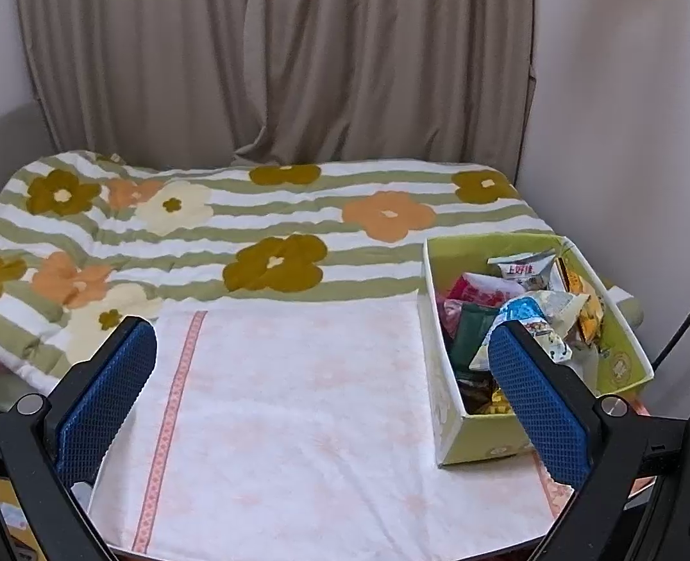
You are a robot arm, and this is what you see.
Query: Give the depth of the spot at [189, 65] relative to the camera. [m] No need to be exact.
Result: I'd say 1.34 meters.
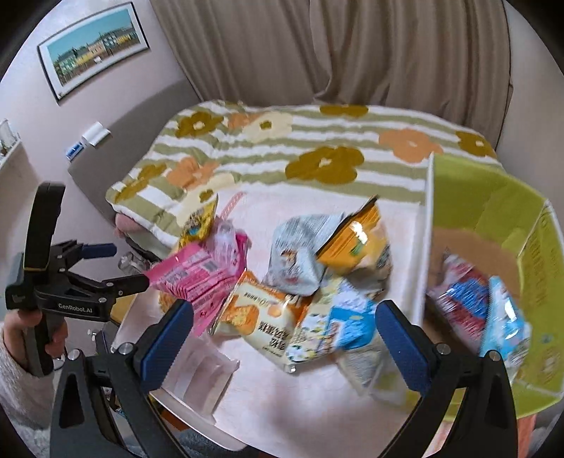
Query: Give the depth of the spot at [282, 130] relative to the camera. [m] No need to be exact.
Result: I'd say 0.96 meters.
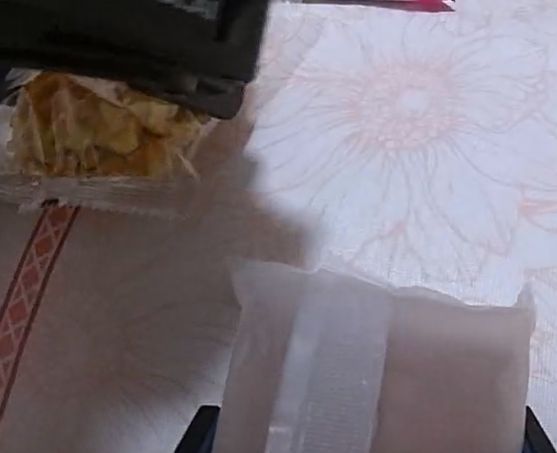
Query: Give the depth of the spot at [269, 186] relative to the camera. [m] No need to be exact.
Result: I'd say 0.15 meters.
